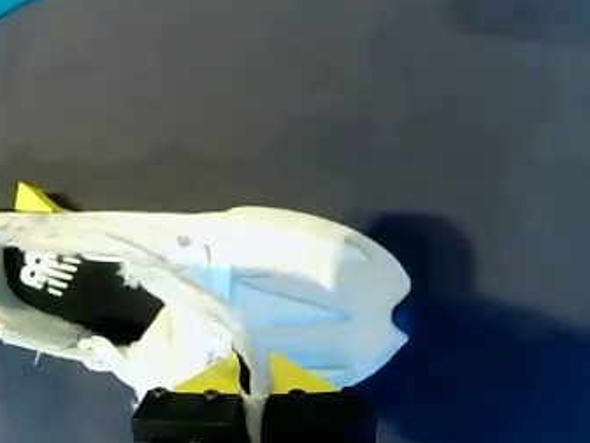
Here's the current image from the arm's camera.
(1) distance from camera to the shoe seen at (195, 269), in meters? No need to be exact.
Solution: Roughly 0.14 meters.
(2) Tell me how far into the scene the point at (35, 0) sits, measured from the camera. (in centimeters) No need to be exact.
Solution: Roughly 30 centimeters.
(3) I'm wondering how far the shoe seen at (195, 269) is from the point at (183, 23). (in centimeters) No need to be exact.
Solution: Roughly 22 centimeters.
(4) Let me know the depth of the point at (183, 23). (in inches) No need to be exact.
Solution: Roughly 10 inches.
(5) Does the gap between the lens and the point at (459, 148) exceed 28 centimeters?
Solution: No.
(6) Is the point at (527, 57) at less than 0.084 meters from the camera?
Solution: No.
